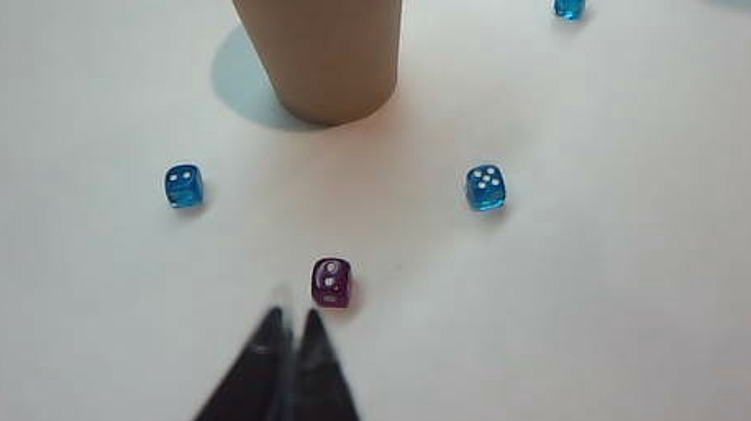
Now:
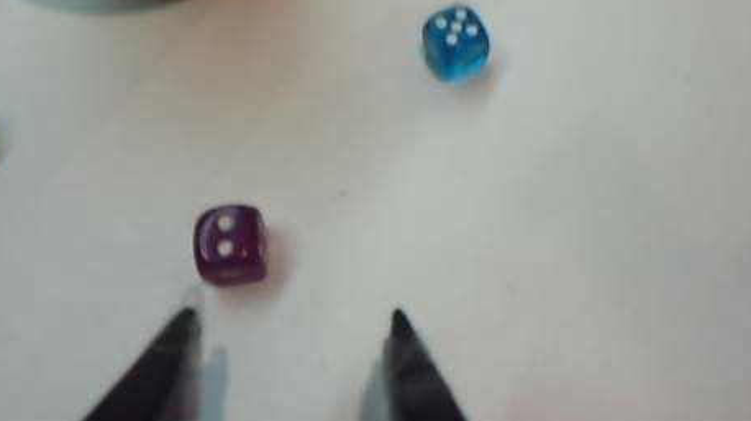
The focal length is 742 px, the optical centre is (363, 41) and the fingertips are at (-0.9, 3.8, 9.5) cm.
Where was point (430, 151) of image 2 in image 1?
[458, 252]
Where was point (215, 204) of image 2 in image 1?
[328, 256]
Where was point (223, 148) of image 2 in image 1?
[336, 225]
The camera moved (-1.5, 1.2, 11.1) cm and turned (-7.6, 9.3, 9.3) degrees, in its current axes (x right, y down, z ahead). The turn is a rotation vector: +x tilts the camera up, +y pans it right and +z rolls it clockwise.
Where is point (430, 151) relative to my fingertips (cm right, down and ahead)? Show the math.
Match in image 1: (458, 252)
Lens distortion: small
Corrected for the turn = (458, 252) rotated by (7.6, -9.3, -9.3) degrees = (360, 140)
Disparity in x = 360 - 430 = -70 px
Pixels from centre = 360 - 363 = -3 px
Depth = (focal length * move right - pixels from centre * move ahead) / disparity = (742 * (-1.5) - (-3) * 11.1) / (-70) = (-1113 - (-33.3)) / (-70) = -1079.7 / (-70) = 15.4 cm
Right of the camera = (x - centre x) * depth / focal length = (430 - 363) * 15.4 / 742 = 1.4 cm
Down from the camera = (y - centre y) * depth / focal length = (151 - 41) * 15.4 / 742 = 2.3 cm
From the fingertips = (right, down, depth) - fingertips = (1.4, 2.3, 15.4) - (-0.9, 3.8, 9.5) = (2.3, -1.5, 5.9) cm
Is that point where the fingertips would close? no
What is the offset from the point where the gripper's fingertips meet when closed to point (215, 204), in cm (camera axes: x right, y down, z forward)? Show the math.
Match in image 1: (328, 256)
Lens distortion: small
Corrected for the turn = (328, 256) rotated by (7.6, -9.3, -9.3) degrees = (236, 168)
Disparity in y = 168 - 204 = -36 px
Pixels from centre = 168 - 41 = 127 px
Depth = (focal length * move down - pixels from centre * move ahead) / disparity = (742 * 1.2 - 127 * 11.1) / (-36) = (890.4 - 1409.7) / (-36) = -519.3 / (-36) = 14.4 cm
Right of the camera = (x - centre x) * depth / focal length = (215 - 363) * 14.4 / 742 = -2.9 cm
Down from the camera = (y - centre y) * depth / focal length = (204 - 41) * 14.4 / 742 = 3.2 cm
From the fingertips = (right, down, depth) - fingertips = (-2.9, 3.2, 14.4) - (-0.9, 3.8, 9.5) = (-2.0, -0.6, 4.9) cm
Is that point where the fingertips would close? no
